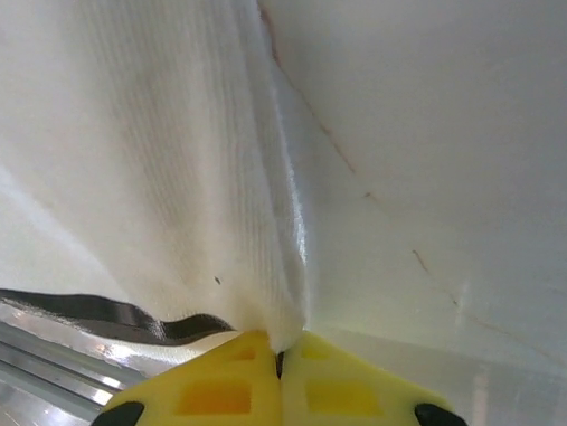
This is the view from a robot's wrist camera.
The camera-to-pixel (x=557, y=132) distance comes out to 4.7 cm.
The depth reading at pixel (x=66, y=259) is 11.3 cm.
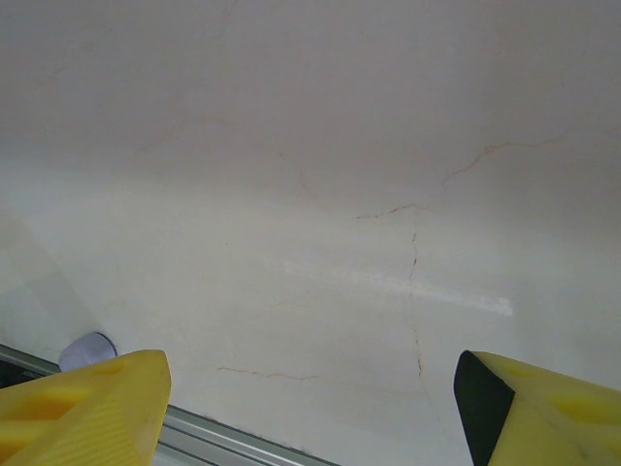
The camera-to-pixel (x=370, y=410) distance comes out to 28.2 cm.
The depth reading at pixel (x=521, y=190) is 19.7 cm.
